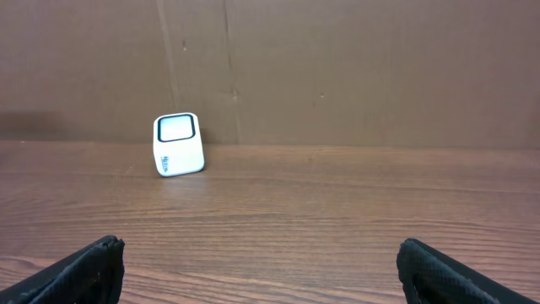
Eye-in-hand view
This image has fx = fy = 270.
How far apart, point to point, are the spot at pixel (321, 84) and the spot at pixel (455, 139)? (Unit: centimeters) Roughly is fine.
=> Best guess: 31 centimeters.
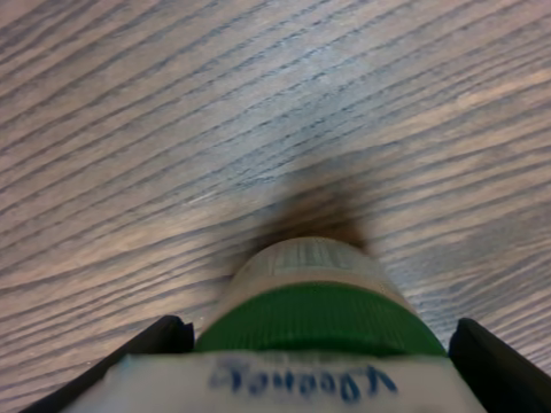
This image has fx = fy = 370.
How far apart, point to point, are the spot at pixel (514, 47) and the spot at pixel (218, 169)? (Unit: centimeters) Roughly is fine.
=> Best guess: 13 centimeters.
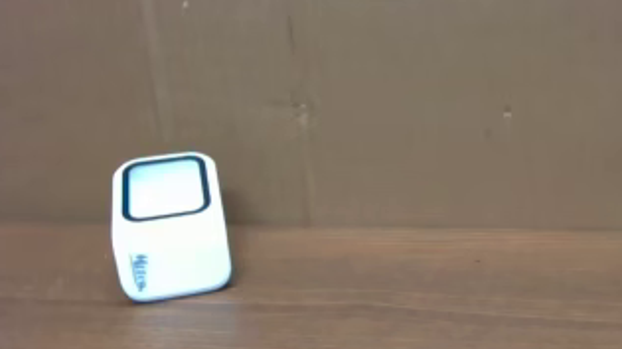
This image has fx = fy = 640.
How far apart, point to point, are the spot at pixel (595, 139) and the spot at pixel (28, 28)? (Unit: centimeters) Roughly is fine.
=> Best guess: 56 centimeters.
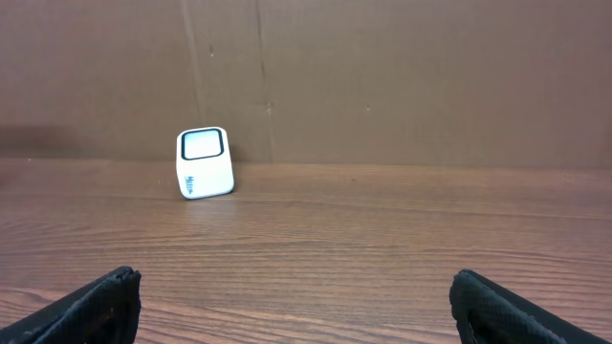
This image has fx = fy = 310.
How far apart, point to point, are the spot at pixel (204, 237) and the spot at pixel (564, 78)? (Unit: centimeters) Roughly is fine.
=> Best guess: 62 centimeters.
